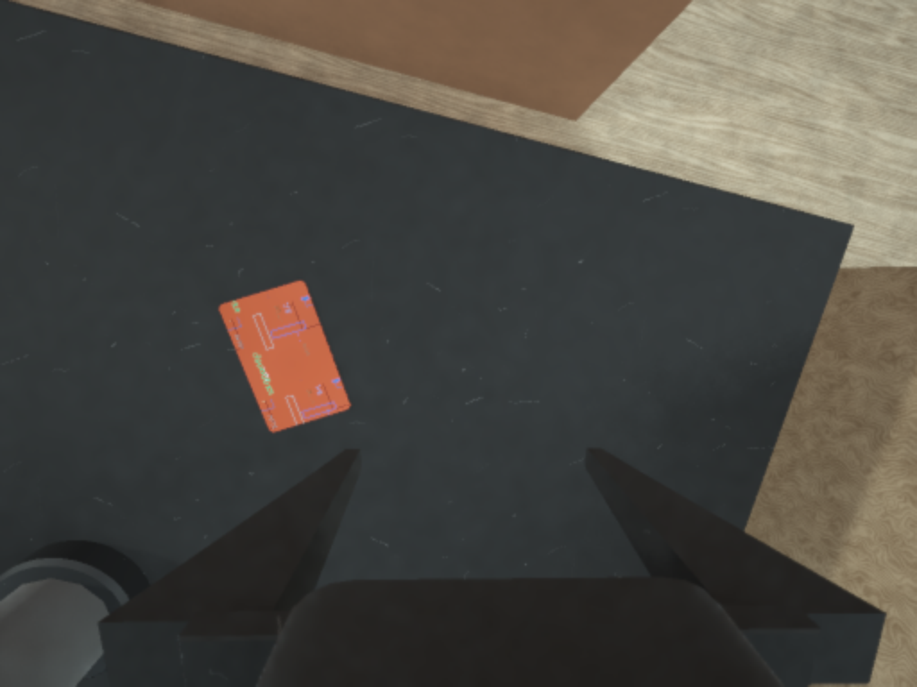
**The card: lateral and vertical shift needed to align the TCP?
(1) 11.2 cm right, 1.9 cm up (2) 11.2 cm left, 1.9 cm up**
2

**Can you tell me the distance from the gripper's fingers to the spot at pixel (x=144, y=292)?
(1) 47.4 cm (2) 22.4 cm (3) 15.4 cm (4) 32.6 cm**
2

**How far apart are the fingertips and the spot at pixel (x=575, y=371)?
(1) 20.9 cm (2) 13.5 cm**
2

